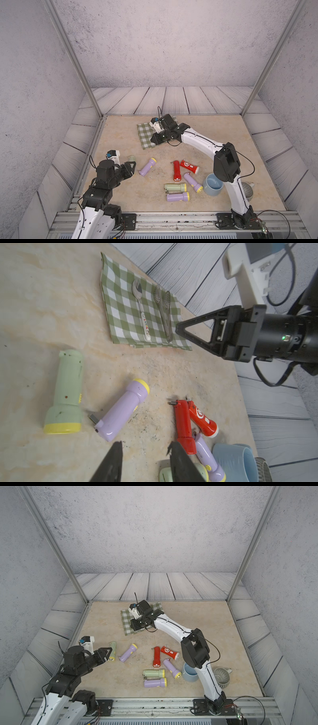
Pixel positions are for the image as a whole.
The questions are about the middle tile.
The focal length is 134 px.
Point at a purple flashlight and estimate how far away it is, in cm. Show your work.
Pixel: (123, 408)
Edges: (96, 431), (149, 388)
Span in pixels = sqrt((149 - 96)^2 + (431 - 388)^2) = 68 px
True span ≈ 12.6 cm
Depth = focal length * true span / span in pixels = 134 * 12.6 / 68 = 24.8 cm
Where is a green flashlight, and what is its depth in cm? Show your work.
Pixel: (65, 391)
Edges: (60, 434), (75, 350)
Span in pixels = sqrt((75 - 60)^2 + (434 - 350)^2) = 85 px
True span ≈ 11.8 cm
Depth = focal length * true span / span in pixels = 134 * 11.8 / 85 = 18.6 cm
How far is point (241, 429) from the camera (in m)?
0.59
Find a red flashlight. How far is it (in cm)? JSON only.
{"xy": [182, 425], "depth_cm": 32.8}
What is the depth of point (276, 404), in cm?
63.3
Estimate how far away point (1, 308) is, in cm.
20.0
